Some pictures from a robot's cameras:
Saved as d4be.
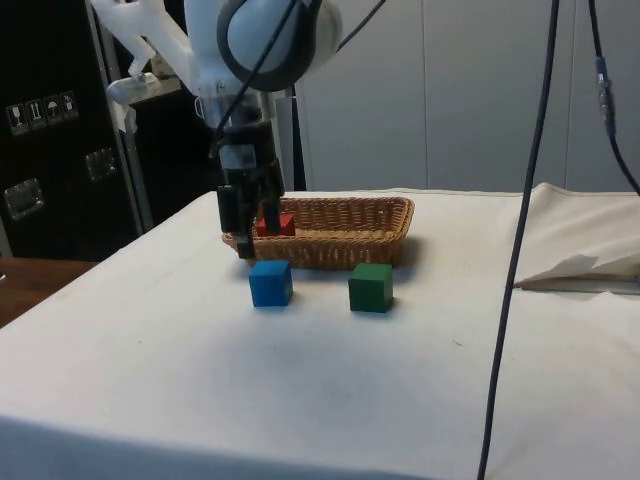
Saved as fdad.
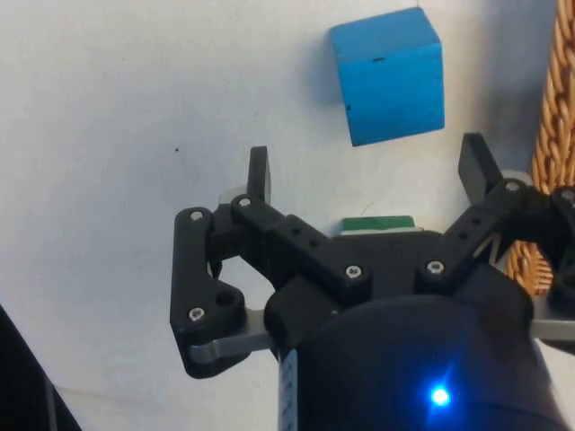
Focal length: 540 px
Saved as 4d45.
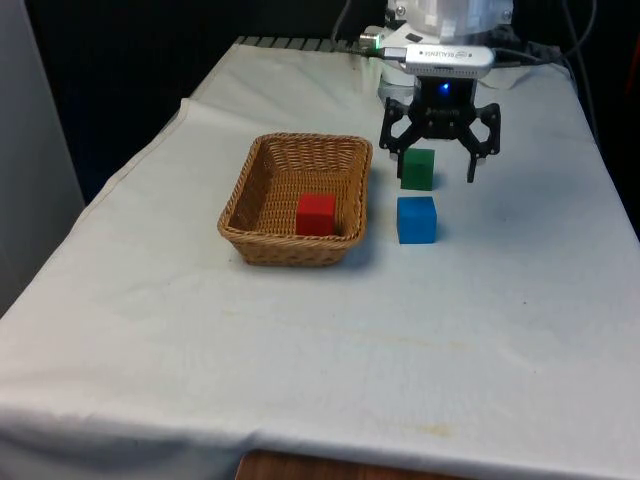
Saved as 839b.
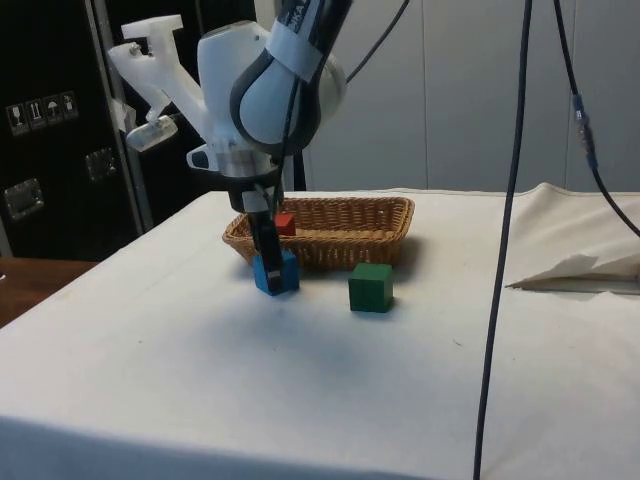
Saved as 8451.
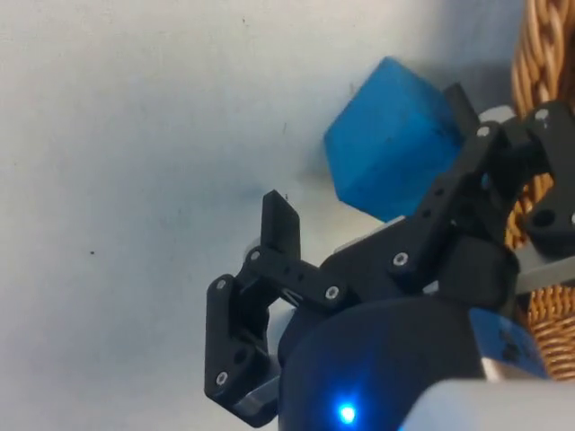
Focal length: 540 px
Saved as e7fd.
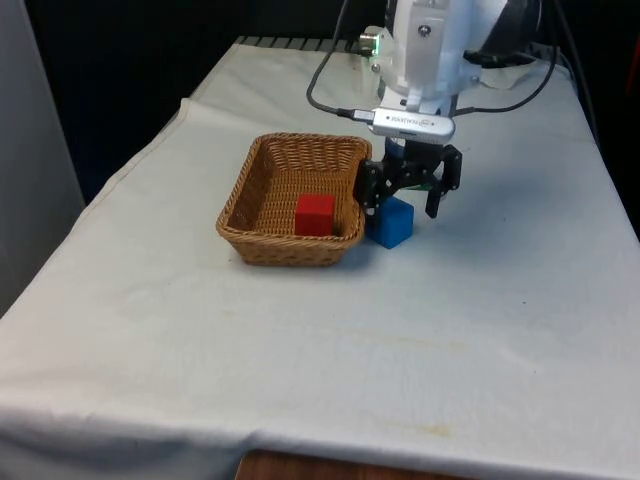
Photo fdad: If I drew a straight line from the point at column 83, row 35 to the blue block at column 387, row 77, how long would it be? 17.0 centimeters
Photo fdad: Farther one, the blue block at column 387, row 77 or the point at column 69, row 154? the point at column 69, row 154
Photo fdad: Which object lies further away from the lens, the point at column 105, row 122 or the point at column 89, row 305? the point at column 89, row 305
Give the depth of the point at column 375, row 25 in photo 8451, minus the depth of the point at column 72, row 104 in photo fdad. -9.8 centimeters
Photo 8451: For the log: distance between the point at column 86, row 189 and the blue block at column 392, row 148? 16.0 centimeters
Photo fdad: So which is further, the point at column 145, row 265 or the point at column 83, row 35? the point at column 145, row 265
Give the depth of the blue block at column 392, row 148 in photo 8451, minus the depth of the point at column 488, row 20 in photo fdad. -8.9 centimeters
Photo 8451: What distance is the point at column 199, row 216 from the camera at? 29.9 centimeters
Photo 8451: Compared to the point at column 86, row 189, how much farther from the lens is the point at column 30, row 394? 11.1 centimeters
